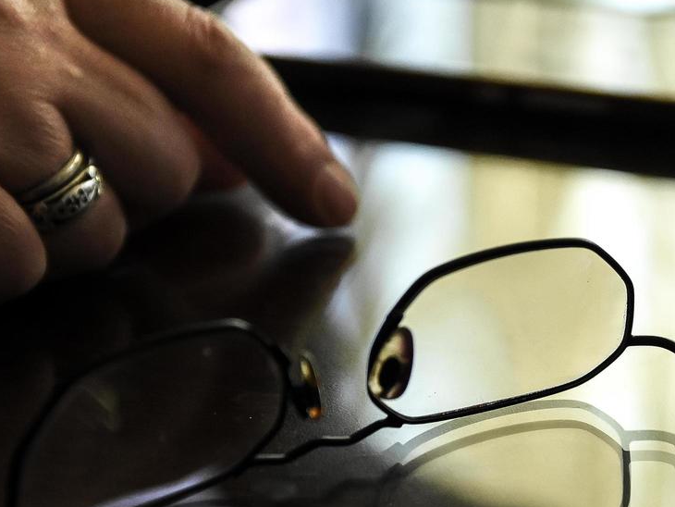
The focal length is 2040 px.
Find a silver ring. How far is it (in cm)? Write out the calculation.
Pixel: (63, 193)
Edge pixels: (29, 217), (98, 167)
Size in the image = √((98 − 29)² + (217 − 167)²) = 85 px
Physical size ≈ 1.7 cm
Depth = focal length × physical size / size in the image = 2040 × 1.7 / 85 = 40.8 cm
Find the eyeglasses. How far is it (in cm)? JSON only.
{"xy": [411, 378], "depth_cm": 37.7}
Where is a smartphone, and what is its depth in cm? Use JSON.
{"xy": [516, 51], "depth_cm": 52.4}
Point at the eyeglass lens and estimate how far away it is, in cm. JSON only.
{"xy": [147, 430], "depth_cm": 37.1}
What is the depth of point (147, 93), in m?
0.429
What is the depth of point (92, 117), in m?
0.416
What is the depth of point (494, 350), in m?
0.387
